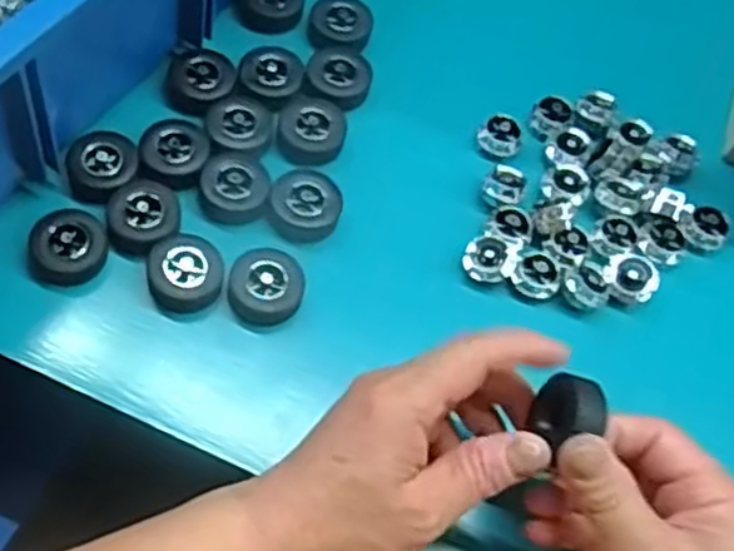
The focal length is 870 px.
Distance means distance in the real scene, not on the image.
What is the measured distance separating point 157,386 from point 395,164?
0.626ft

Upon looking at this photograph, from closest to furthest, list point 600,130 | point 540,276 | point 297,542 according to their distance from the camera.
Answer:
point 297,542
point 540,276
point 600,130

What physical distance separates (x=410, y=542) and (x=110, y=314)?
0.611ft

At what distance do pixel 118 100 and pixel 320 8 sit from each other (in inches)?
5.45

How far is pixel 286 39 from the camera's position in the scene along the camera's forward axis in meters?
0.535

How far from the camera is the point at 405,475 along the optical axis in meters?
0.337

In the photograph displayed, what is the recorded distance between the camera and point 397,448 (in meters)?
0.336

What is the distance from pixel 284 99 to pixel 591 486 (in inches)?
10.67

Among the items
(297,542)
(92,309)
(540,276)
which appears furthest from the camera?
(540,276)

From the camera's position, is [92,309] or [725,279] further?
[725,279]

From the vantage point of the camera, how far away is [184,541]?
325 millimetres

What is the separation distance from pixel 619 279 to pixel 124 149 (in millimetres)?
268

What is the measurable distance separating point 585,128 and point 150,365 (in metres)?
0.286

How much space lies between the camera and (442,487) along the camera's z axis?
1.113 feet

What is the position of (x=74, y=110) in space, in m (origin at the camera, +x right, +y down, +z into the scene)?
(-0.161, -0.090, 0.465)

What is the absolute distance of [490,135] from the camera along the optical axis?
1.669ft

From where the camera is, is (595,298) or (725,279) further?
(725,279)

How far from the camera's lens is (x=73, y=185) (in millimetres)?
452

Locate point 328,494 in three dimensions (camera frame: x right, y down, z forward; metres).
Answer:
(-0.015, 0.083, 0.331)

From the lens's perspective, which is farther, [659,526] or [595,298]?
[595,298]

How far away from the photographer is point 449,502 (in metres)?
0.338

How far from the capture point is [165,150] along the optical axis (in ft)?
1.504

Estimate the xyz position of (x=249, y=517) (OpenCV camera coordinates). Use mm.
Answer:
(-45, 94, 332)
